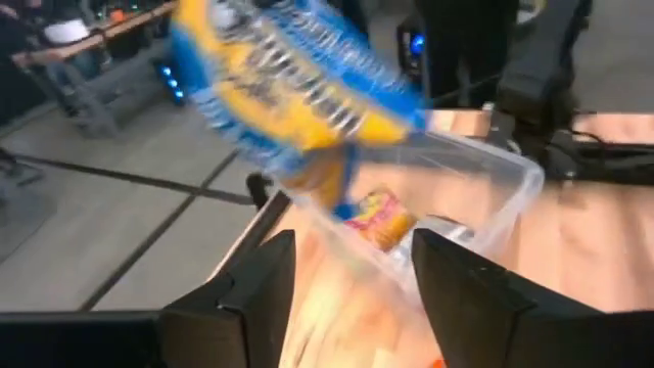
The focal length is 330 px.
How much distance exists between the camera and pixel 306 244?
0.513 meters

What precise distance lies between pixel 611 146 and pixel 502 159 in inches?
11.16

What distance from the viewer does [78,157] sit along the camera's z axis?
310.9 centimetres

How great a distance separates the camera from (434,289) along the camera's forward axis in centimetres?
8.9

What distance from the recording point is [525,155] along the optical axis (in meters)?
0.488

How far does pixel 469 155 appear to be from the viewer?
14.62 inches

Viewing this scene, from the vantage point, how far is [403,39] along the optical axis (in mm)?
2383

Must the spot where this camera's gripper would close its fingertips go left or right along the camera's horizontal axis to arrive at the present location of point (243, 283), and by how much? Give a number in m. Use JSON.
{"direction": "left", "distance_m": 0.028}

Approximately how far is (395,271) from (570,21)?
380 millimetres

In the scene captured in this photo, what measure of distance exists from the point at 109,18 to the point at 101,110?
821mm

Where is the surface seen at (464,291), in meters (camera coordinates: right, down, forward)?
(0.031, 0.024, 0.074)

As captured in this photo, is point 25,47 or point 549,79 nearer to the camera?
point 549,79

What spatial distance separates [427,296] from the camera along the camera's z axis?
0.094 meters

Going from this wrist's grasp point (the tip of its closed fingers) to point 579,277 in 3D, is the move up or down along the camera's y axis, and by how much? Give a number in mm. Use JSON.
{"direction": "down", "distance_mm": 85}

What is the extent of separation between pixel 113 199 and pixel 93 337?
9.286 ft

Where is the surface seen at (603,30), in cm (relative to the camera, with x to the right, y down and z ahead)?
(219.8, -125.9, 262.1)

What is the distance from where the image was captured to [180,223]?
2025mm

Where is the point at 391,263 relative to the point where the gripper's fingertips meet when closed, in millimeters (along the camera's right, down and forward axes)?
(42, 44, 164)

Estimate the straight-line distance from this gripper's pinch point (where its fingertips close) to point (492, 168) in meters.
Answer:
0.297

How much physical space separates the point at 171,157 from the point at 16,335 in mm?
2959

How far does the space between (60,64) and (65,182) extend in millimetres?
960

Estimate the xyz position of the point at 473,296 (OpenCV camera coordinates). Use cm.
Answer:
(3.1, 2.4, 7.1)

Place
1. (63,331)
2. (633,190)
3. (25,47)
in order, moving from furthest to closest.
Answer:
1. (25,47)
2. (633,190)
3. (63,331)

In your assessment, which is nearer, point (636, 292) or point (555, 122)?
point (636, 292)

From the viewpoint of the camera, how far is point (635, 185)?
454 millimetres

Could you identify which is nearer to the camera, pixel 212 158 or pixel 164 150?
pixel 212 158

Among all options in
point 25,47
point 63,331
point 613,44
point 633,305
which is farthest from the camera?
point 25,47
